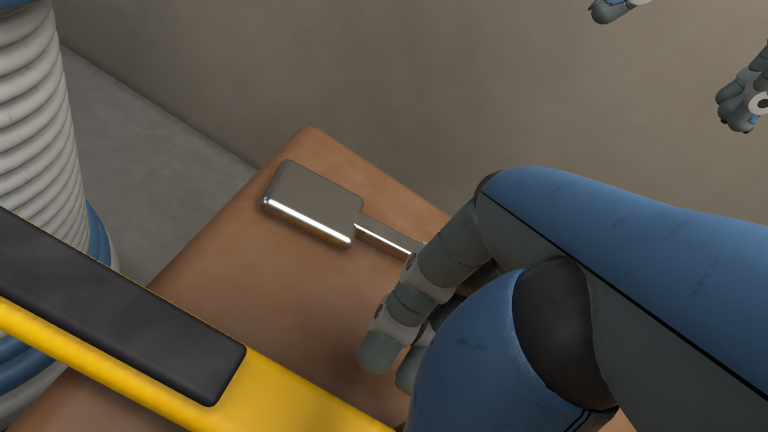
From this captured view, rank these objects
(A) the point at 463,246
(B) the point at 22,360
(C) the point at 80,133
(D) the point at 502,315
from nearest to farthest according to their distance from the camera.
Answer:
(D) the point at 502,315 → (A) the point at 463,246 → (B) the point at 22,360 → (C) the point at 80,133

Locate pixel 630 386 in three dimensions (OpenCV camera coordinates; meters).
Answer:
(0.048, 0.033, 0.086)

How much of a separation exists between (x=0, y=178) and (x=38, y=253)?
41.4cm

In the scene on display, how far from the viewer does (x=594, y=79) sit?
43.42 inches

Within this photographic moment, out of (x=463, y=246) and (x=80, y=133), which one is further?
(x=80, y=133)

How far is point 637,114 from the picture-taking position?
112.4cm

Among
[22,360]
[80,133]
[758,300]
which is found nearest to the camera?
[758,300]

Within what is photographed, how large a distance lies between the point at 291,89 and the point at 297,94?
0.074 feet

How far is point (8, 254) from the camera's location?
0.749 feet

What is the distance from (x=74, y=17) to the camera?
1.40 meters

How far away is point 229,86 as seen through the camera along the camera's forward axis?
4.567 feet

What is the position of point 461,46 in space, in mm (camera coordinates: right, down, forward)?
(200, -437, 1140)

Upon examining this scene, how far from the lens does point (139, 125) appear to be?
1419mm

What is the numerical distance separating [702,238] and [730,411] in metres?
0.04

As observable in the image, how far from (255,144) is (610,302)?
1506 mm

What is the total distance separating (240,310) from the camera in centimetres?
31.2

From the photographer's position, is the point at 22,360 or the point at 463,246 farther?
the point at 22,360

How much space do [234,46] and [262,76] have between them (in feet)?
0.37

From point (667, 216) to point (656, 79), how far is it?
3.872 ft

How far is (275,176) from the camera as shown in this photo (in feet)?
1.30

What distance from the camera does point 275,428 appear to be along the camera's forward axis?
0.25 metres

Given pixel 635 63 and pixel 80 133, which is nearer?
pixel 635 63

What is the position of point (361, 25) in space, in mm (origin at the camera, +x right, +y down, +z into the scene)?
(-60, -506, 1176)
